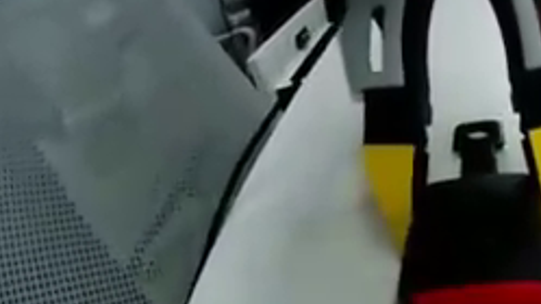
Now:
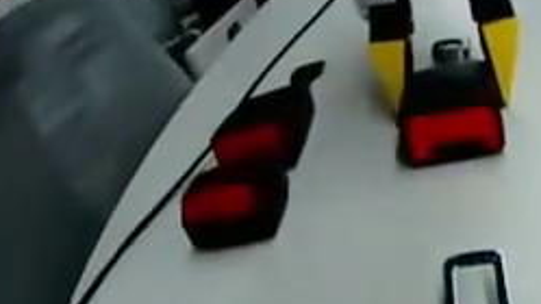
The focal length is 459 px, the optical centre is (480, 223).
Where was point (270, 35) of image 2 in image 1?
hidden
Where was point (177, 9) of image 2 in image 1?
[225, 4]
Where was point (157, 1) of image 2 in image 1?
out of view
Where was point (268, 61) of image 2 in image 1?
hidden
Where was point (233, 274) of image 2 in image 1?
out of view
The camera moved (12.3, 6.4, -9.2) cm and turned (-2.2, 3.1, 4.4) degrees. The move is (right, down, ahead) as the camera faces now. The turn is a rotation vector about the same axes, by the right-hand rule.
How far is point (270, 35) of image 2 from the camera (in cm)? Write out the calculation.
Match in image 1: hidden, so can't triangulate
Depth by eye ≈ 46.7 cm
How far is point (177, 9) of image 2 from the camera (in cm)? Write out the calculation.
Match in image 1: (225, 4)
Lens distortion: too large to triangulate
Depth by eye ≈ 142.5 cm
